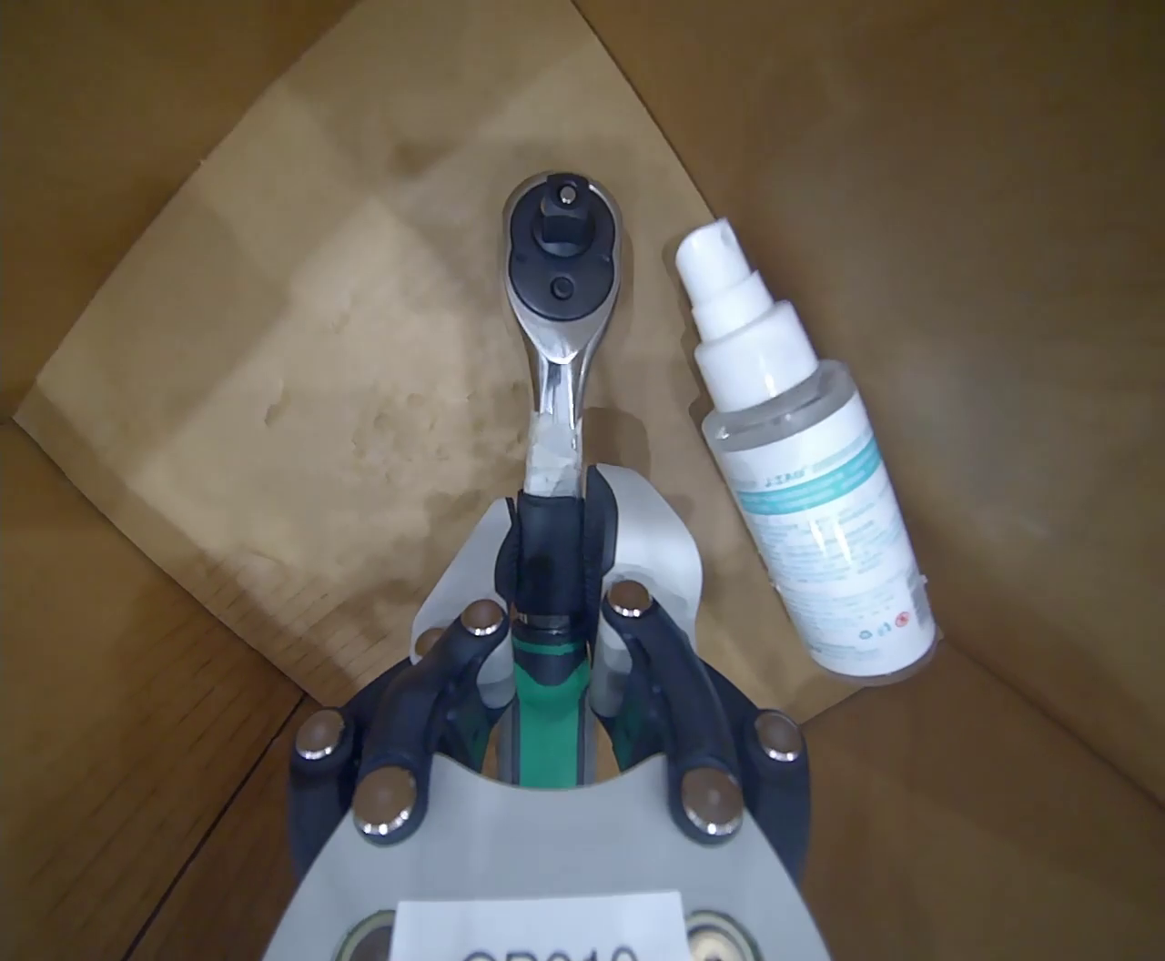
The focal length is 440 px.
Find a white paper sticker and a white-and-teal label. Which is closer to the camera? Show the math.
White paper sticker: pixel (536, 929), depth ≈ 4.8 cm
White-and-teal label: pixel (835, 545), depth ≈ 11.2 cm
Depths: 4.8 < 11.2
Closer: white paper sticker
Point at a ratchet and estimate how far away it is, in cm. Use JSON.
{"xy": [561, 271], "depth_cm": 9.8}
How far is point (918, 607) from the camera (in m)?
0.122
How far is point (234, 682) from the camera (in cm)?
15.3
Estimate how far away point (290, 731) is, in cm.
16.0
